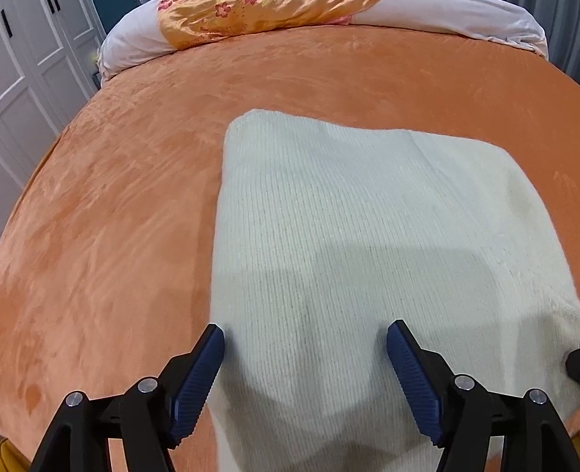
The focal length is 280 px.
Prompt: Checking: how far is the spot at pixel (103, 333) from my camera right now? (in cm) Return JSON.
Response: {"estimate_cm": 20.2}

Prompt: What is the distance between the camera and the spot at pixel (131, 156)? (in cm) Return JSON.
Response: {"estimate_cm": 37.3}

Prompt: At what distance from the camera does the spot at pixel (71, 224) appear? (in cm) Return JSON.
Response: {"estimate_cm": 31.2}

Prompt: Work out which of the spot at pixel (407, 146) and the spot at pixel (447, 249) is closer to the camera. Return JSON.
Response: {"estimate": "spot at pixel (447, 249)"}

